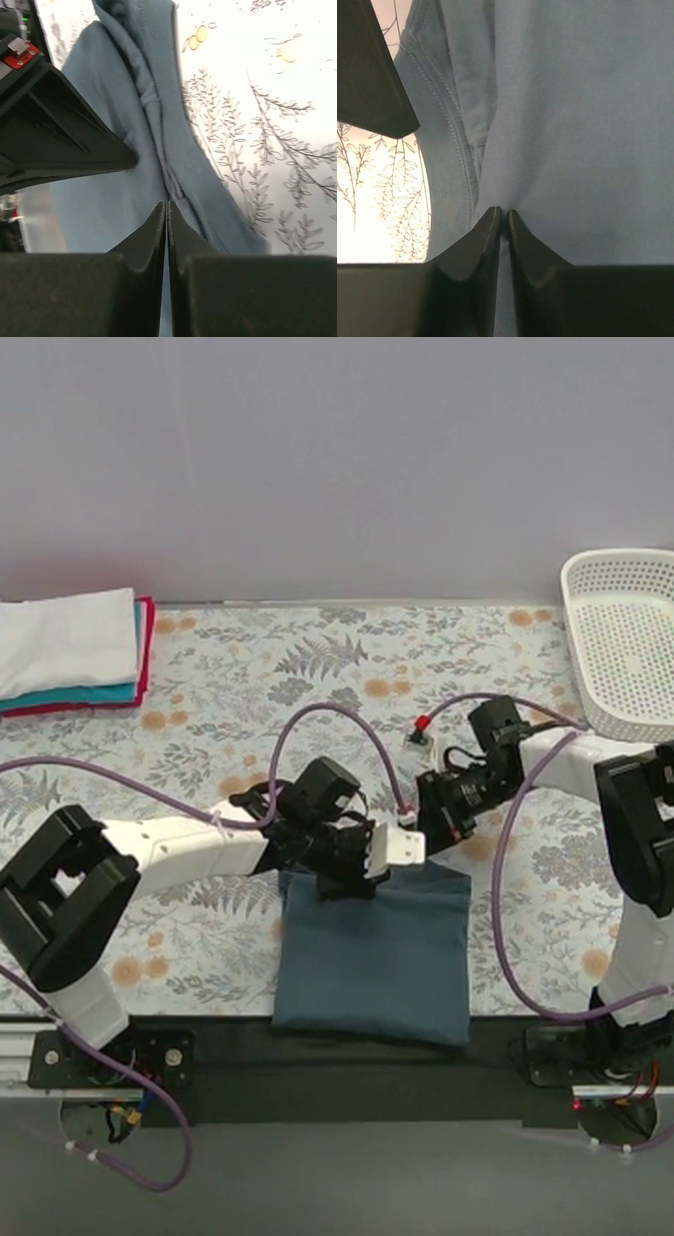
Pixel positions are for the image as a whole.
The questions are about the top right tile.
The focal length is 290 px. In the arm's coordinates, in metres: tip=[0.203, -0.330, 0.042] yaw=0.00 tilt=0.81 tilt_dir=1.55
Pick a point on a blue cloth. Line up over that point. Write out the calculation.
Blue cloth: at (607, 132)
Going straight down, the gripper lands at: (502, 214)
Offset right in the picture ≈ 0.055 m
Offset up in the picture ≈ 0.042 m
Picture right, in the arm's axes = (cos(yaw), sin(yaw)) = (cos(0.00), sin(0.00)) = (1.000, 0.000)
Picture up, in the arm's axes = (-sin(yaw), cos(yaw)) = (0.000, 1.000)
Move = offset right × picture right + offset up × picture up = 0.055 × (1.000, 0.000) + 0.042 × (0.000, 1.000) = (0.055, 0.042) m
New position = tip + move = (0.203, -0.330) + (0.055, 0.042) = (0.258, -0.288) m
Length of the move = √(0.055² + 0.042²) = 0.069 m
Lined up before the move (within 0.02 m)? 0.069 ≥ 0.02, so no
